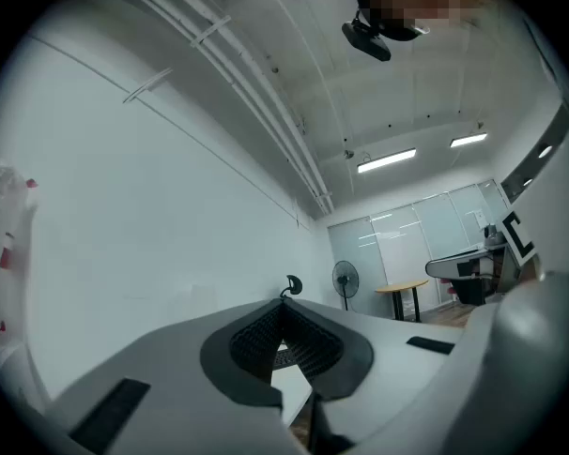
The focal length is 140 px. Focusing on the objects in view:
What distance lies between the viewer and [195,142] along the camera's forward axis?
0.91m

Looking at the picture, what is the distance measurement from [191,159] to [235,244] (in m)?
0.72

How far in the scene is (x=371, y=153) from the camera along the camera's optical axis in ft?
9.48

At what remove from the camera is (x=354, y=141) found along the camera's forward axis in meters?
2.77

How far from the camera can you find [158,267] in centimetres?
53.8

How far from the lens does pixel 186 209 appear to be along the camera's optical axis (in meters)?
0.77

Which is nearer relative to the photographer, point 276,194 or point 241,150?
point 241,150

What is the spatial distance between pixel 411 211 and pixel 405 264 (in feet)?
4.33

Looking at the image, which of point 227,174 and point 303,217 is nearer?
point 227,174

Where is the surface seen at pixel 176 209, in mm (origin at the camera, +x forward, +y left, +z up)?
(710, 625, 104)

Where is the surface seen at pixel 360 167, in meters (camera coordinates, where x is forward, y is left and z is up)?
(2.399, -1.441, 1.155)

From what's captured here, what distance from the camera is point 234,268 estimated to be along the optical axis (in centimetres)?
98.5

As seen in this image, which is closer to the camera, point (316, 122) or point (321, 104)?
point (321, 104)

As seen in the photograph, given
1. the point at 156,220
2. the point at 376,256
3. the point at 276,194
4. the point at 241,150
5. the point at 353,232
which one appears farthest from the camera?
the point at 353,232

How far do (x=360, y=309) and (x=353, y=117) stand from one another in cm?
407.4

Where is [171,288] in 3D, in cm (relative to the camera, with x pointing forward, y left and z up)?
(56.5, 56.3, -30.3)

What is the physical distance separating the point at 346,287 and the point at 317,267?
30.16 inches

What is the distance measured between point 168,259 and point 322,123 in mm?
3199

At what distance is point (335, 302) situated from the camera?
2900 millimetres

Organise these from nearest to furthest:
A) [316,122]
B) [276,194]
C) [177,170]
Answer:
1. [177,170]
2. [276,194]
3. [316,122]

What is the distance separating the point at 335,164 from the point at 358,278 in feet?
9.00

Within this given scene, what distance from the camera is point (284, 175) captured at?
2.73 metres

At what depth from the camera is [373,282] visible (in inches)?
106.91
